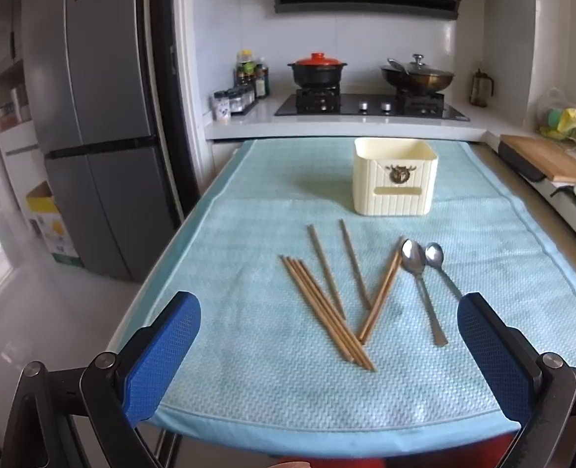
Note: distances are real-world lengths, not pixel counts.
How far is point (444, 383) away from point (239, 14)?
165.1 cm

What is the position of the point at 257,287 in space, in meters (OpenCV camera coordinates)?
(-0.048, 0.084, 0.473)

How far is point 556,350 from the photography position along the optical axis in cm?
28.2

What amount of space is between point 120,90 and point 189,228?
0.748m

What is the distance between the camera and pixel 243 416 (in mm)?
305

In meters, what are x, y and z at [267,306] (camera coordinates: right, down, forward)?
(-0.031, 0.106, 0.441)

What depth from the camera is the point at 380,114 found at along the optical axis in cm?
102.0

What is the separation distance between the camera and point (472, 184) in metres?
0.684

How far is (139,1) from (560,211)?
1.410 m

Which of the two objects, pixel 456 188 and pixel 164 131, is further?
pixel 164 131

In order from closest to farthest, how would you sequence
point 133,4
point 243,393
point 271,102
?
point 243,393 → point 133,4 → point 271,102

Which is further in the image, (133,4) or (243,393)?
(133,4)

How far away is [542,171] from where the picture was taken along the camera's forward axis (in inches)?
22.43

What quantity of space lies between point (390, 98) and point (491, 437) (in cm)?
137.8

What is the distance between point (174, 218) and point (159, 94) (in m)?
0.521

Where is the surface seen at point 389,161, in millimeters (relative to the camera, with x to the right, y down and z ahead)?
(186, -133, 530)

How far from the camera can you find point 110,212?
1291mm

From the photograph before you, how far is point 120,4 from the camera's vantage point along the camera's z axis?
743 mm

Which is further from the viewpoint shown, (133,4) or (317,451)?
(133,4)

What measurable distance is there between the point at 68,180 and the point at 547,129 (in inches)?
84.71

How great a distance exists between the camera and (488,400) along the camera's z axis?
0.266 metres

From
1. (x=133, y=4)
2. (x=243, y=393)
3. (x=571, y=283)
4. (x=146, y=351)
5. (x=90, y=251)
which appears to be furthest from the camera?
(x=90, y=251)

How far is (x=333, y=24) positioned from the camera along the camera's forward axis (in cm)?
122.9
